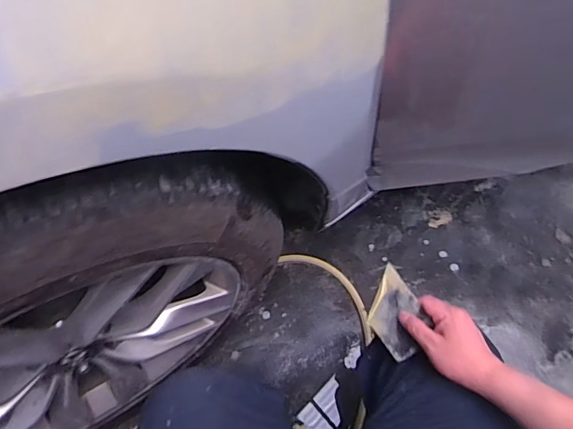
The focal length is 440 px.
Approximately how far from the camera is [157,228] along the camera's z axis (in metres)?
0.401

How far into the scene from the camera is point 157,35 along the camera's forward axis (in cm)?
25.5

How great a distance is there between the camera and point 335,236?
98.9cm

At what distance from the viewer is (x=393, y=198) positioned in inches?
40.39

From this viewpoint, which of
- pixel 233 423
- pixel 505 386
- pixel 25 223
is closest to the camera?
pixel 25 223

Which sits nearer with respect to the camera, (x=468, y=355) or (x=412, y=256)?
(x=468, y=355)

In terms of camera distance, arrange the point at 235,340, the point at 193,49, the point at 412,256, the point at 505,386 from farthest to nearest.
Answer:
1. the point at 412,256
2. the point at 235,340
3. the point at 505,386
4. the point at 193,49

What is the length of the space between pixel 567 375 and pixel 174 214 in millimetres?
865

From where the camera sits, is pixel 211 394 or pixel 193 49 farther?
pixel 211 394

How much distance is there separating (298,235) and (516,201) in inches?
20.28

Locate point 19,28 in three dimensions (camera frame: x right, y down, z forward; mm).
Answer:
(-125, -87, 206)

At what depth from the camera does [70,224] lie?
347mm

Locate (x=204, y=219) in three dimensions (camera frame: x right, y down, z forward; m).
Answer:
(-0.083, 0.005, 0.450)

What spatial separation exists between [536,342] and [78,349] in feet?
2.790

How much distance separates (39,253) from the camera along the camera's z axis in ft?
1.108

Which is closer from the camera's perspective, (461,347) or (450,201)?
(461,347)

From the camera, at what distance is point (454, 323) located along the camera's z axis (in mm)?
517

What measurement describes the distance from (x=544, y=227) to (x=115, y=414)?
37.98 inches

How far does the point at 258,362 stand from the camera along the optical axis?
0.883 metres

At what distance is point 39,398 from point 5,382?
11.2 centimetres

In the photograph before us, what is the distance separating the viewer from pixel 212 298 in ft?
2.177

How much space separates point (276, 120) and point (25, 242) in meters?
0.214

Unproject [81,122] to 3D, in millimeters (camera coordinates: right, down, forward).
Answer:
(-119, -53, 256)
